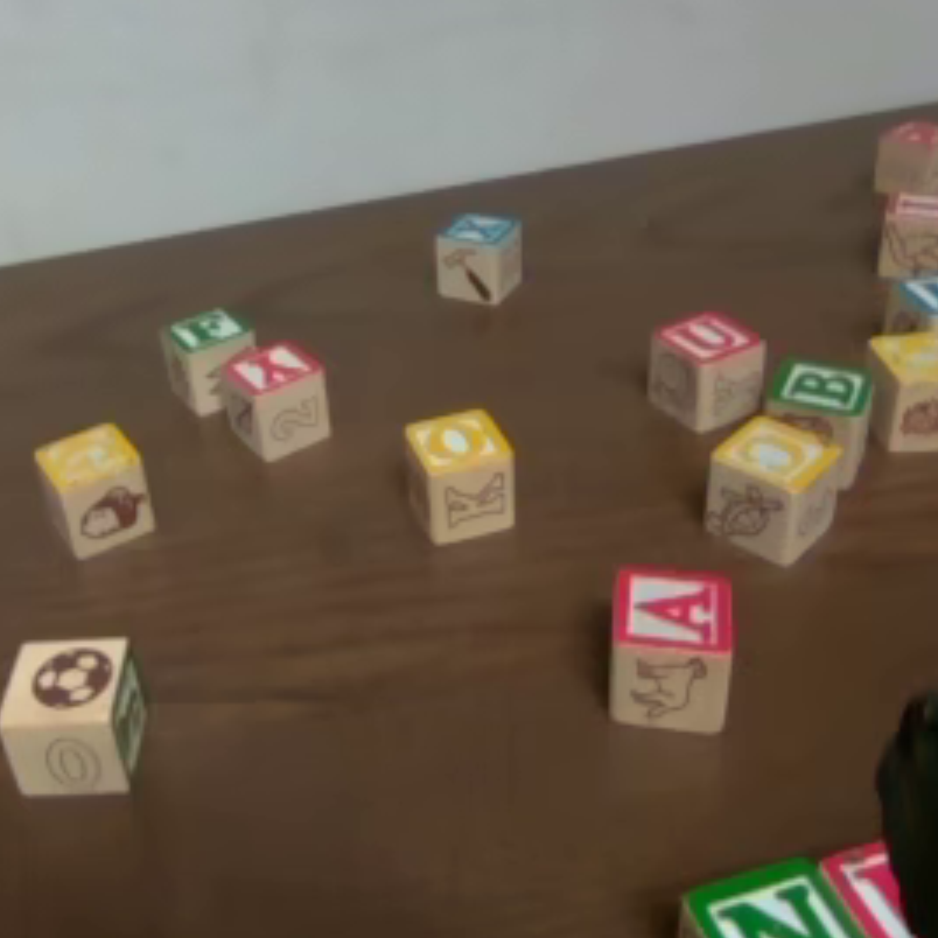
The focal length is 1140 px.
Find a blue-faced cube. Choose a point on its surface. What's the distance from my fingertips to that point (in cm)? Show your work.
Where the fingertips would meet: pixel (309, 758), depth ≈ 9.5 cm
Blue-faced cube: pixel (477, 246), depth ≈ 51.2 cm
Forward = object depth - fingertip depth = 51.2 - 9.5 = 41.7 cm
Right of the fingertips ≈ 7.1 cm
Down from the fingertips ≈ -8.3 cm
Total distance = sqrt(forward^2 + right^2 + down^2) = sqrt(41.7^2 + 7.1^2 + (-8.3)^2) = 43.1 cm
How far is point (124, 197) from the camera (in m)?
0.62
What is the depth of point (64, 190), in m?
0.61
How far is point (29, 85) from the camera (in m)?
0.58
